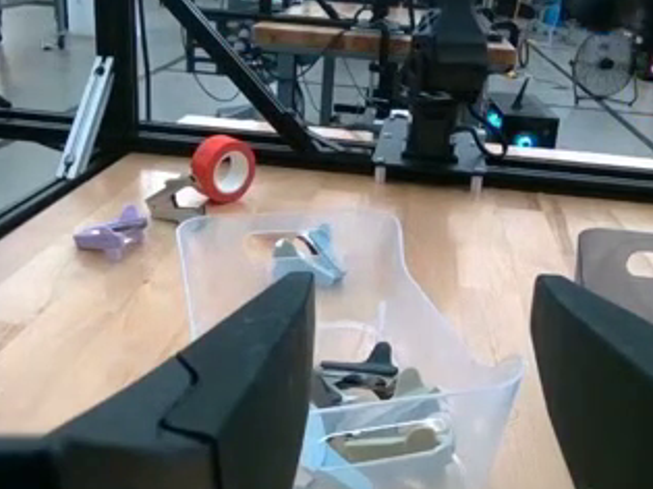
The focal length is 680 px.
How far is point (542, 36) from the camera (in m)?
4.114
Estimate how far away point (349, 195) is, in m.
0.703
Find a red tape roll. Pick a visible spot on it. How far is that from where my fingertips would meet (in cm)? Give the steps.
Where the fingertips would meet: at (433, 308), depth: about 10.9 cm
Red tape roll: at (226, 158), depth: about 68.1 cm
Forward = object depth - fingertip depth = 68.1 - 10.9 = 57.2 cm
Right of the fingertips: about -15.3 cm
Down from the fingertips: about -5.4 cm
Total distance = sqrt(forward^2 + right^2 + down^2) = sqrt(57.2^2 + (-15.3)^2 + (-5.4)^2) = 59.5 cm
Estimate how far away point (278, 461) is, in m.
0.082
